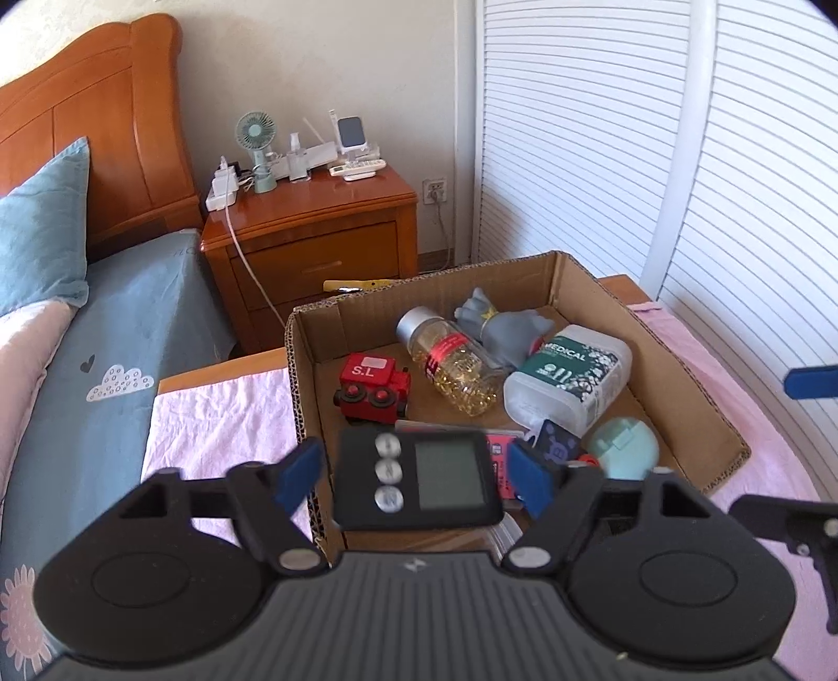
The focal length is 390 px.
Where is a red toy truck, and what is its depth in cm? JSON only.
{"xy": [373, 391], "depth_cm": 27.1}
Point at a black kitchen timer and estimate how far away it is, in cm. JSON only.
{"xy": [394, 481], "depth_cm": 13.5}
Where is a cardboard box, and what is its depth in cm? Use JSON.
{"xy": [699, 443], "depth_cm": 21.3}
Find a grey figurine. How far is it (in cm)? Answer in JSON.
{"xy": [510, 337], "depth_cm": 29.3}
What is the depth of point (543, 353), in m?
0.267
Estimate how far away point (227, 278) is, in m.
0.776
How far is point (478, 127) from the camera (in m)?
1.088
